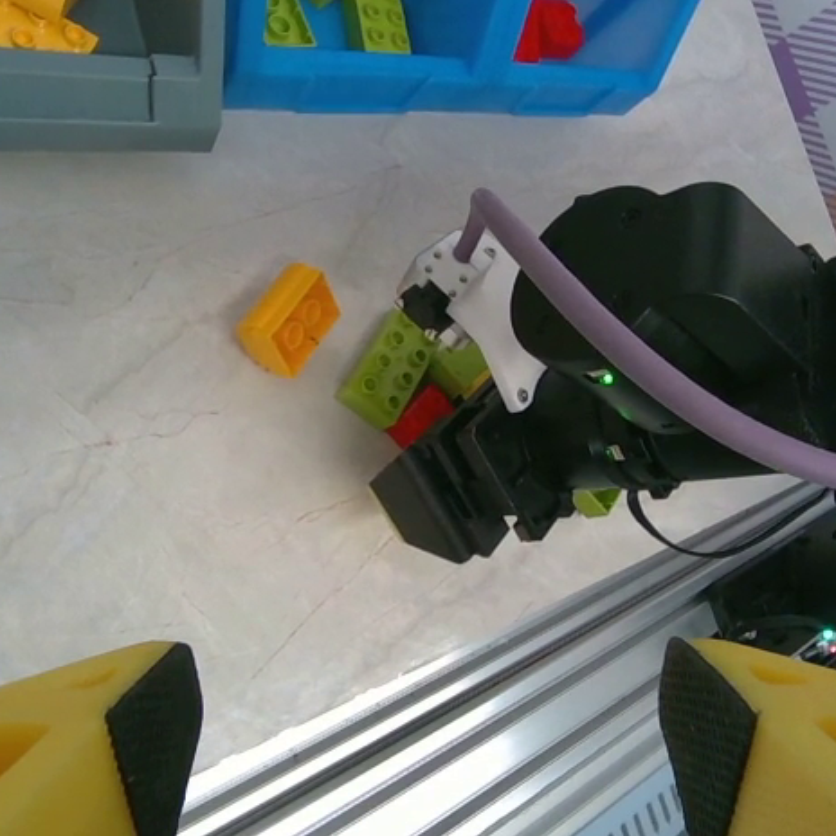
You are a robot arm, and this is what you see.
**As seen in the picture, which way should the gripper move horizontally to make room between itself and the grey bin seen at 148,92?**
Right.

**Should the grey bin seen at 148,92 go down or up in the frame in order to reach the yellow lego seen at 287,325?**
Down.

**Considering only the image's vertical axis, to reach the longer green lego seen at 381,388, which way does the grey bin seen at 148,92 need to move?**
Down.

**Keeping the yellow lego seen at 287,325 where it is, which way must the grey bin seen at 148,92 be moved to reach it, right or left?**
Right.

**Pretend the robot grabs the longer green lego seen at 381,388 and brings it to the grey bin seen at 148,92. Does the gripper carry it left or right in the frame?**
Left.

